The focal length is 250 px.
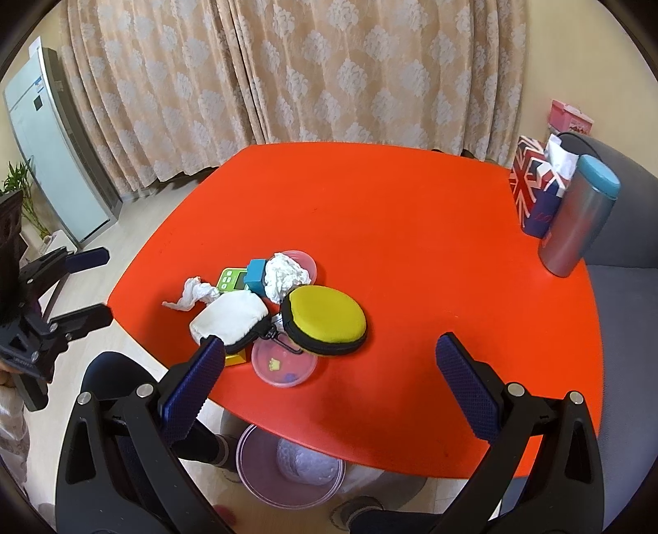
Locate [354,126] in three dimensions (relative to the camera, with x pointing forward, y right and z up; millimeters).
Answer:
(1073, 121, 670)

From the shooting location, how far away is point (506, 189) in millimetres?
357

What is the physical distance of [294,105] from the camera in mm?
1017

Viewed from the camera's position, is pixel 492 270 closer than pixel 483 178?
Yes

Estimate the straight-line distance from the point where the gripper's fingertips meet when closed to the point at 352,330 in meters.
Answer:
0.084

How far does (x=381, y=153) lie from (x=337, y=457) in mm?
501

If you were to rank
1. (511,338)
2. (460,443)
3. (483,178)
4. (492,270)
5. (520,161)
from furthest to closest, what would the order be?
(483,178) > (520,161) > (492,270) > (511,338) > (460,443)

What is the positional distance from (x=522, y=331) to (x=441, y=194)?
24.3 cm

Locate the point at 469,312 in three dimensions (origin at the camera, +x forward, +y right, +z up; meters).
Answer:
(0.237, 0.149, -0.049)

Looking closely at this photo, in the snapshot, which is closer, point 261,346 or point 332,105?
point 261,346

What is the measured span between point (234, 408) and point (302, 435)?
7.1cm

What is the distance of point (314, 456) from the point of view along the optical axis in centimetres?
49.8

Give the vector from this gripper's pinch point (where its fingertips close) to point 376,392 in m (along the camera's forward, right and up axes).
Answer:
(0.074, 0.041, -0.076)

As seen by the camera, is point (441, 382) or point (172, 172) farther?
point (172, 172)

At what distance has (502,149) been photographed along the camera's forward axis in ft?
3.144

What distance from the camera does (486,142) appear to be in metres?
0.965

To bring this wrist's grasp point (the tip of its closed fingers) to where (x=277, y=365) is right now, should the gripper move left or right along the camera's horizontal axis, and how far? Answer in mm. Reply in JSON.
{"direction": "left", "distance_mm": 46}

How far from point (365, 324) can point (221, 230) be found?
27.7cm

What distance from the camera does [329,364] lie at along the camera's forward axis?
0.742 ft

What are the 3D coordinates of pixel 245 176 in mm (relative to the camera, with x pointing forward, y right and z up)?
(479, -173, 187)

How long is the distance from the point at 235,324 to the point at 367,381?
13.5 cm

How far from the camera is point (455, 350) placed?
0.089 m

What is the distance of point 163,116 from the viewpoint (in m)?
1.019

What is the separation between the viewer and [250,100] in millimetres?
967

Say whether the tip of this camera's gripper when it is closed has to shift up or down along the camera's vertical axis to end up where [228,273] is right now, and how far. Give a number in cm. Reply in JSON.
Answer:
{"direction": "up", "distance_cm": 2.7}

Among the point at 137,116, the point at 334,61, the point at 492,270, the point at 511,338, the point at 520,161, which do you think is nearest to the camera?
the point at 511,338

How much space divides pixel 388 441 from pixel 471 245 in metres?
0.253
